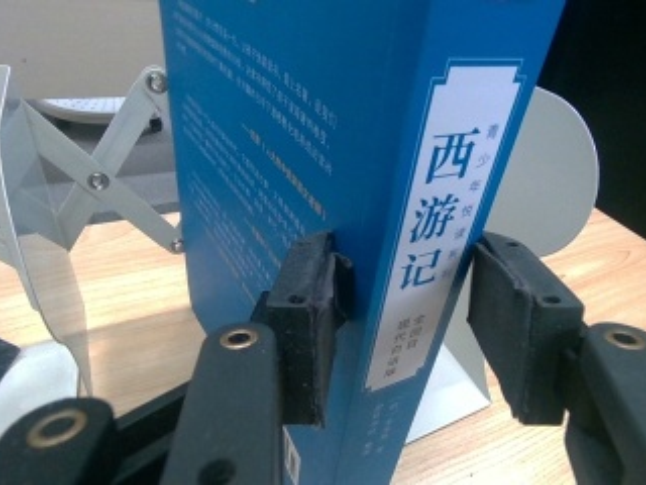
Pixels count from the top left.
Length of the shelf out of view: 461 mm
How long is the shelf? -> The shelf is 461 mm long.
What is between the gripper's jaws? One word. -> Book
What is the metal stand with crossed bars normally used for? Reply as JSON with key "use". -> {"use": "holding books upright"}
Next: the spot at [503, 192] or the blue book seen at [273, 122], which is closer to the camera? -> The blue book seen at [273, 122].
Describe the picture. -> A black two-jawed gripper is around the spine of an upright blue book with Chinese writing, next to a light-coloured metal stand on a wooden surface.
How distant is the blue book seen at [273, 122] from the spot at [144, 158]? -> 175.2 centimetres.
